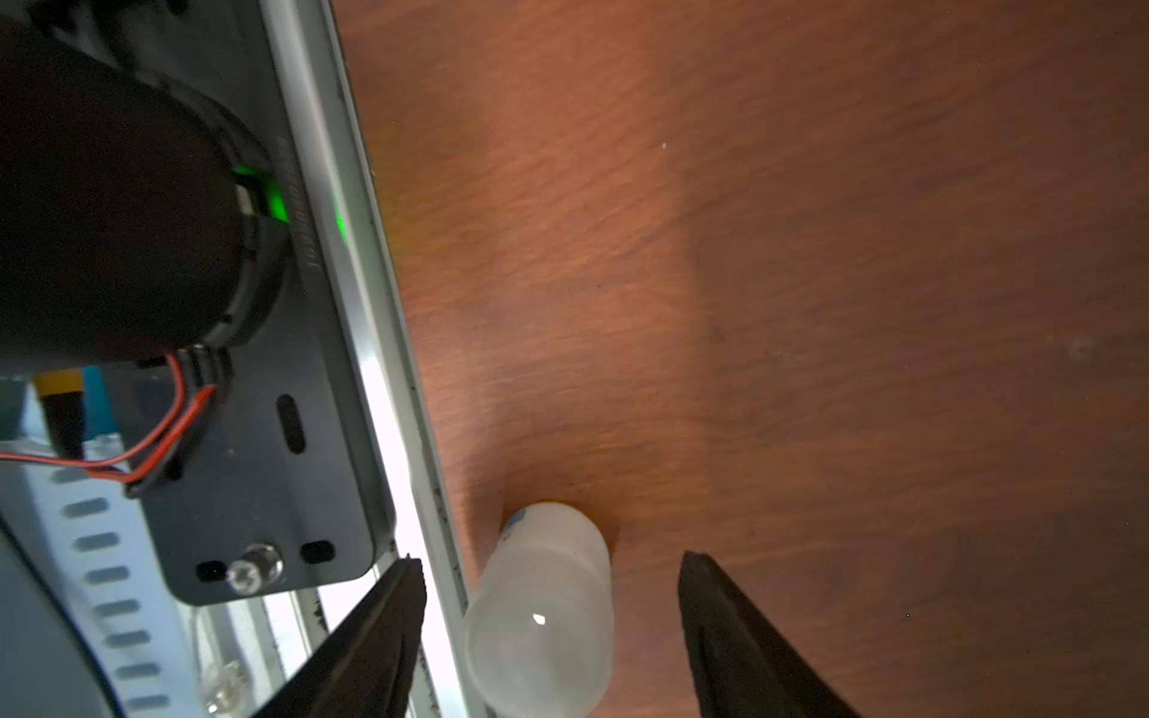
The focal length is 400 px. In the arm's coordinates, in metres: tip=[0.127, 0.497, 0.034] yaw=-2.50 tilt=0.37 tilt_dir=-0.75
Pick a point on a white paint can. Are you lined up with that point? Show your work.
White paint can: pixel (541, 612)
Going straight down, the gripper lands at: (562, 584)
Gap right in the image ≈ -0.004 m
Gap up in the image ≈ 0.001 m
Image right, in the arm's axes = (cos(yaw), sin(yaw)) = (cos(-2.50), sin(-2.50)) = (-0.801, -0.598)
Image up, in the arm's axes = (-sin(yaw), cos(yaw)) = (0.598, -0.801)
Move = gap right * image right + gap up * image up = -0.004 * (-0.801, -0.598) + 0.001 * (0.598, -0.801) = (0.004, 0.002) m
Goal = tip + move = (0.127, 0.497) + (0.004, 0.002) = (0.131, 0.499) m
Distance to move = sqrt(0.004^2 + 0.002^2) = 0.004 m
Lined up (within 0.02 m)? 0.004 < 0.02, so yes
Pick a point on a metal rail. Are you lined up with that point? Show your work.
Metal rail: pixel (380, 398)
Going straight down, the gripper lands at: (562, 584)
Gap right in the image ≈ -0.053 m
Gap up in the image ≈ 0.037 m
Image right, in the arm's axes = (cos(yaw), sin(yaw)) = (cos(-2.50), sin(-2.50)) = (-0.801, -0.598)
Image up, in the arm's axes = (-sin(yaw), cos(yaw)) = (0.598, -0.801)
Move = gap right * image right + gap up * image up = -0.053 * (-0.801, -0.598) + 0.037 * (0.598, -0.801) = (0.065, 0.002) m
Goal = tip + move = (0.127, 0.497) + (0.065, 0.002) = (0.192, 0.499) m
Distance to move = sqrt(0.065^2 + 0.002^2) = 0.065 m
Lined up (within 0.02 m)? 0.065 >= 0.02, so no
